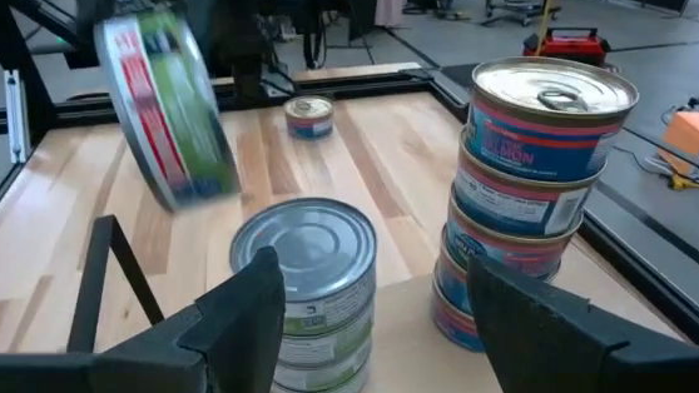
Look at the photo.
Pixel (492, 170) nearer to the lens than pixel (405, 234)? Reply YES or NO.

YES.

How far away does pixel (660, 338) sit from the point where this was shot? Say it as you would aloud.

Six centimetres.

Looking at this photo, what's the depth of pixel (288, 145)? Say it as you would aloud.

Sixty-six centimetres.

